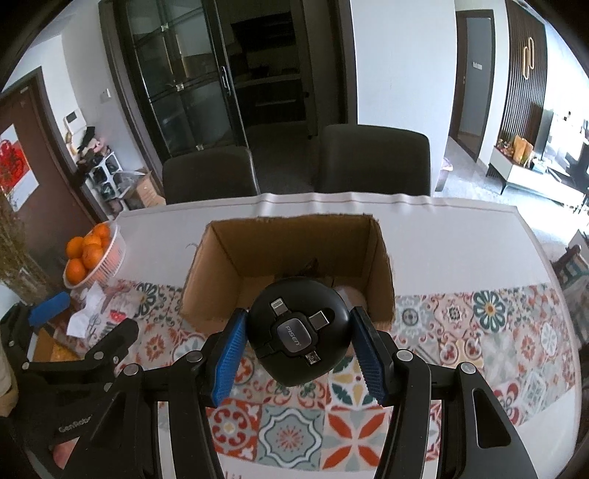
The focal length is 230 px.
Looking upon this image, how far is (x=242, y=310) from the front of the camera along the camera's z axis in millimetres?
115

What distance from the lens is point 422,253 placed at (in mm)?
422

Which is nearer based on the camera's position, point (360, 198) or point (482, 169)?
point (360, 198)

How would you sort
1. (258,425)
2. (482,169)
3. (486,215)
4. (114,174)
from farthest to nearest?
(482,169) > (114,174) > (486,215) > (258,425)

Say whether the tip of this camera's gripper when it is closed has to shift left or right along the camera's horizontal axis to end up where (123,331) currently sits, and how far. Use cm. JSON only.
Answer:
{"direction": "left", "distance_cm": 11.7}

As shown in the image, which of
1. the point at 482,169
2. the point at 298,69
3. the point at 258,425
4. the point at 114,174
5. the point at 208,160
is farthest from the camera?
the point at 298,69

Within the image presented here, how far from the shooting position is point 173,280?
0.453 meters

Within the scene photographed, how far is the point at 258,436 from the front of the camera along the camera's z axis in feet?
0.816

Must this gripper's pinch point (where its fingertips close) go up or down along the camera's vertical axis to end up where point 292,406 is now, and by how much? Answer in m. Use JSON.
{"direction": "down", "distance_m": 0.186}

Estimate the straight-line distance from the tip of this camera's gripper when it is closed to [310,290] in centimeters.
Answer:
2.7

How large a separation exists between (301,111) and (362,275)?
311.9 cm

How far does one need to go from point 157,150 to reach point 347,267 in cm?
182.1

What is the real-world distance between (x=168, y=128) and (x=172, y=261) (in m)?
1.442

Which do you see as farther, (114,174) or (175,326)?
(114,174)

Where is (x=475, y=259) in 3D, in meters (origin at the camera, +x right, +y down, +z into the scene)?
(0.392, 0.013, 0.390)

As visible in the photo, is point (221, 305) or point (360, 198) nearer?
point (221, 305)

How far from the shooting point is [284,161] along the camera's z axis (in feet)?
7.208

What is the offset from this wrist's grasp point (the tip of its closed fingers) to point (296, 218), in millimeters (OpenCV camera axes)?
(-4, -83, 169)

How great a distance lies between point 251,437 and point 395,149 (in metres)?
0.799

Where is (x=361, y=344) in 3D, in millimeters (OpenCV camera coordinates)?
(29, 42, 96)

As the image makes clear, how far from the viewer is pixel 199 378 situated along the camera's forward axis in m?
0.068

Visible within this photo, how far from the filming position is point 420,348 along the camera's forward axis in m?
0.305

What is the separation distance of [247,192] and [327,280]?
390 millimetres

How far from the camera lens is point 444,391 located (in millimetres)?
62

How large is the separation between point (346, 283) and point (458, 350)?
0.237 metres

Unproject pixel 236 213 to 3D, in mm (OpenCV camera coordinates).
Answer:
(-162, -106, 575)

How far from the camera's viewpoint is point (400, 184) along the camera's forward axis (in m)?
0.663
